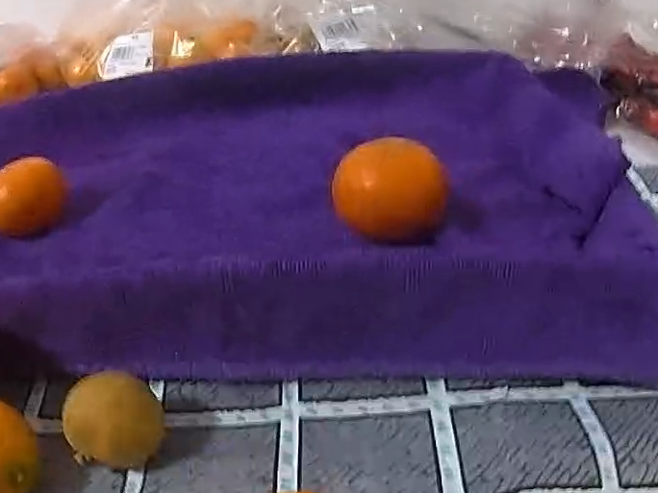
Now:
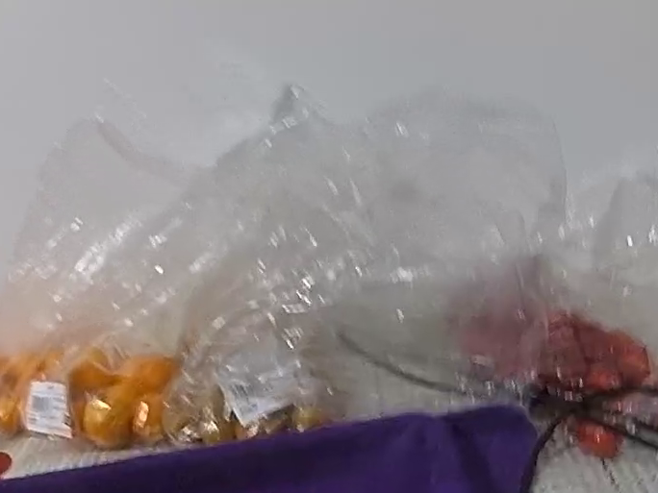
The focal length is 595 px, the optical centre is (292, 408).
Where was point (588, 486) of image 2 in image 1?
[650, 150]
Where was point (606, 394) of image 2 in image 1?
out of view
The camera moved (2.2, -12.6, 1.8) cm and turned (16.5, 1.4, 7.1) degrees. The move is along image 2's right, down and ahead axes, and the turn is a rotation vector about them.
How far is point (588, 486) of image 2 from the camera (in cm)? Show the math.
Match in image 1: (650, 150)
Lens distortion: too large to triangulate
Estimated depth: about 28.1 cm
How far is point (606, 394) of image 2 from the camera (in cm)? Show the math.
Match in image 1: out of view, so can't triangulate
Estimated depth: about 30.2 cm
